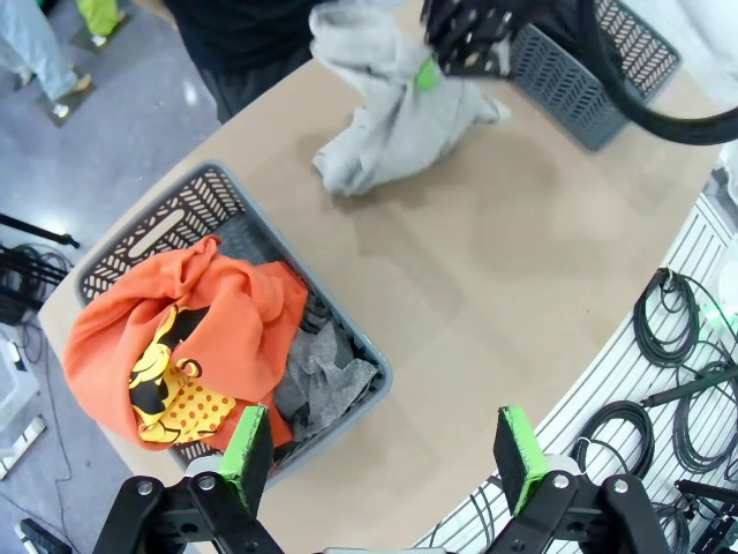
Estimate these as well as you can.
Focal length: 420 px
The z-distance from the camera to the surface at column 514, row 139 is 556 millimetres.
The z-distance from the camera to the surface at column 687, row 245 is 670 millimetres.
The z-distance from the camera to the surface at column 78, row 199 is 1469 millimetres.
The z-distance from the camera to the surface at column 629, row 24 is 498 millimetres.
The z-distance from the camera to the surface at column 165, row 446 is 315 millimetres.
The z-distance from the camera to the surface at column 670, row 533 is 552 millimetres.
